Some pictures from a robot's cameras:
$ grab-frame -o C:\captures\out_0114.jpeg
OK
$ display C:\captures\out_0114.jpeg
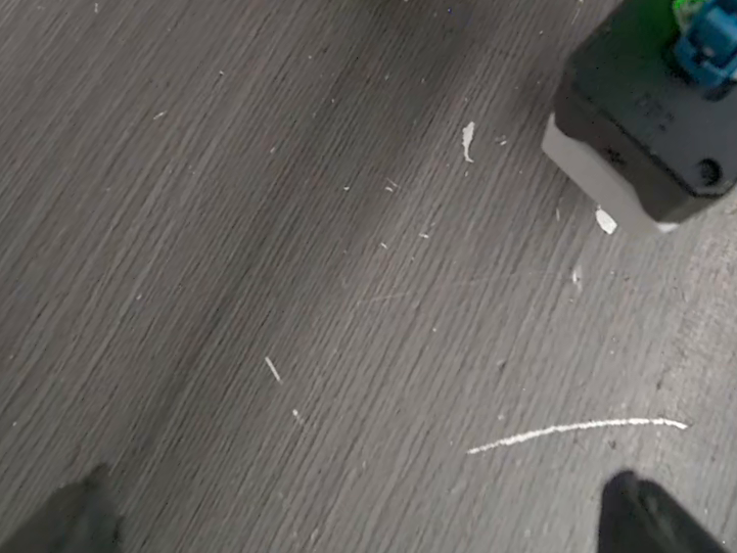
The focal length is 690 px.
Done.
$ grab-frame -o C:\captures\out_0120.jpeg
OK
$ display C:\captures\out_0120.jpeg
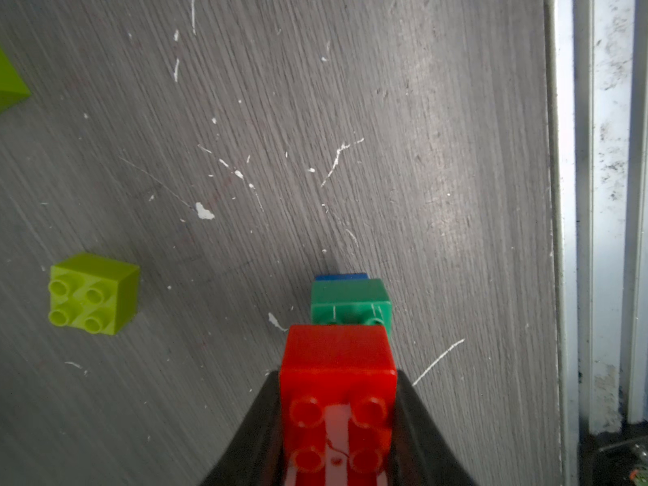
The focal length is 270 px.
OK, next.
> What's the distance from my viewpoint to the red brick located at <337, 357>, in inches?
3.2 inches
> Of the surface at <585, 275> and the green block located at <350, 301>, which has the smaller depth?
The green block located at <350, 301>
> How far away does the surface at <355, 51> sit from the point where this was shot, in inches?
5.1 inches
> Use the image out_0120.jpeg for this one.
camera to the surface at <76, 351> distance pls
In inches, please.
7.0 inches
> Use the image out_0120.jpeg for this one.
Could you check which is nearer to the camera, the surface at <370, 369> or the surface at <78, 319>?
The surface at <370, 369>
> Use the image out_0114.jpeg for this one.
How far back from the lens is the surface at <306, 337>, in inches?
10.3 inches
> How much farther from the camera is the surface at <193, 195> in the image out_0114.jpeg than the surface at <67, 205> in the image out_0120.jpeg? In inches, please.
4.7 inches
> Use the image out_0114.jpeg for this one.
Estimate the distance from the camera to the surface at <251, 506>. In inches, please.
10.0 inches
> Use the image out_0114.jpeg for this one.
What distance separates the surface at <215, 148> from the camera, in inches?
10.7 inches
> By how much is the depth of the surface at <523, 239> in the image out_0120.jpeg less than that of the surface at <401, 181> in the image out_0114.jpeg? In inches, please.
4.4 inches
